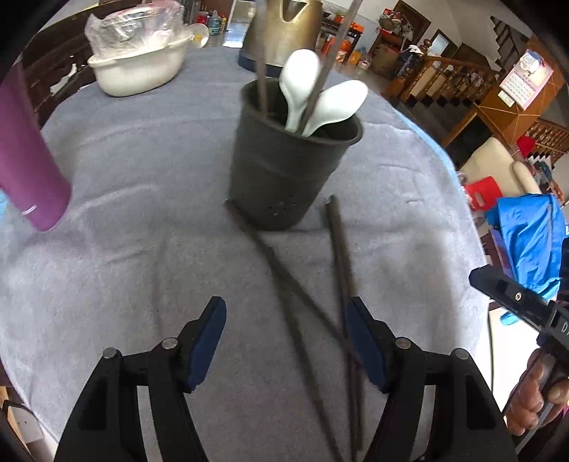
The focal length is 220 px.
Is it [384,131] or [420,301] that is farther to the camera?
[384,131]

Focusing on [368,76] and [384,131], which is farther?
[368,76]

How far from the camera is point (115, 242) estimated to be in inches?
5.20

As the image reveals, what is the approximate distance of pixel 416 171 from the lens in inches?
12.04

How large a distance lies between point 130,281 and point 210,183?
106 millimetres

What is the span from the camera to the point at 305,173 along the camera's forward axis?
0.127 m

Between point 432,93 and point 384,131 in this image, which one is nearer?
point 384,131

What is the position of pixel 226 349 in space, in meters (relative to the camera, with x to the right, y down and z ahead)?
(-0.037, 0.070, 0.128)

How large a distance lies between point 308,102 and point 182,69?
0.340m

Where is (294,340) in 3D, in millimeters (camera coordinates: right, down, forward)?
(8, 68, 143)

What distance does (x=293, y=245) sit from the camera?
176 mm

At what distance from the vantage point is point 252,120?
0.105m

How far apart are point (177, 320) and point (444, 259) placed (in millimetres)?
305

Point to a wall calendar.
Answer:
(526,79)

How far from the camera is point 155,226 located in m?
0.148

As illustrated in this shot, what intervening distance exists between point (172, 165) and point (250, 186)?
9.5 cm

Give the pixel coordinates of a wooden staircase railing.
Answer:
[451, 74]

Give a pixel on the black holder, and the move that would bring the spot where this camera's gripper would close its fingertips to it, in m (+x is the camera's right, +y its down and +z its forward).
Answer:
(287,160), offset (0.003, -0.082, -0.014)

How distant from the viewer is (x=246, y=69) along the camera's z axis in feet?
1.041

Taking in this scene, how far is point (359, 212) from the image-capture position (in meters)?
0.215
